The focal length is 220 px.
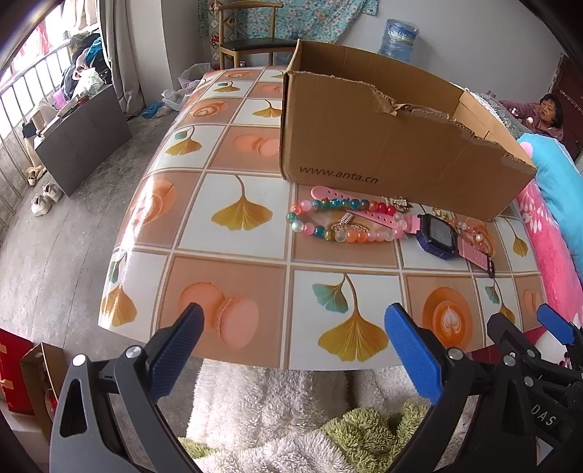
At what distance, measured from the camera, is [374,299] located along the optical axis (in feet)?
0.549

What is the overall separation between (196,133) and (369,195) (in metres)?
0.237

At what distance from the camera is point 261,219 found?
0.197 meters

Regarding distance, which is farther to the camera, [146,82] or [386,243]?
[146,82]

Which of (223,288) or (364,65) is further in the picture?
(364,65)

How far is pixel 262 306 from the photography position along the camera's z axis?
0.522 feet

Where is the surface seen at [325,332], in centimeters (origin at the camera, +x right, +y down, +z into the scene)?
(2.4, 6.3, 15.3)

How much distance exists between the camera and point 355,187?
21.9cm

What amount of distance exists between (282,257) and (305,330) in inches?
2.39

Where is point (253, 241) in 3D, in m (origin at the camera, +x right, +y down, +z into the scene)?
(-0.032, -0.003, 0.186)

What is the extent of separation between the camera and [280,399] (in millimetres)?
159

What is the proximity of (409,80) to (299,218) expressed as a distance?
366mm

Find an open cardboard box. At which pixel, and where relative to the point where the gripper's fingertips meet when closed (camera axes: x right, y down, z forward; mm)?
(383, 146), offset (81, -122, 41)

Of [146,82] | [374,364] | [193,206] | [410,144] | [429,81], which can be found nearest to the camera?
[374,364]

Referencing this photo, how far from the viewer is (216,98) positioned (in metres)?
0.320

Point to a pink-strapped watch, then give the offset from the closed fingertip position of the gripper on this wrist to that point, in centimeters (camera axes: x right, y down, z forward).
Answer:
(437, 235), offset (14.3, -4.4, 5.6)

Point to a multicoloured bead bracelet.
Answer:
[339, 224]

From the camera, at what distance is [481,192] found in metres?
0.190

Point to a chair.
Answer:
[251, 40]

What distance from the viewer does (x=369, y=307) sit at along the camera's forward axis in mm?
163

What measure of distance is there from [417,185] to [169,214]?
25.2 centimetres
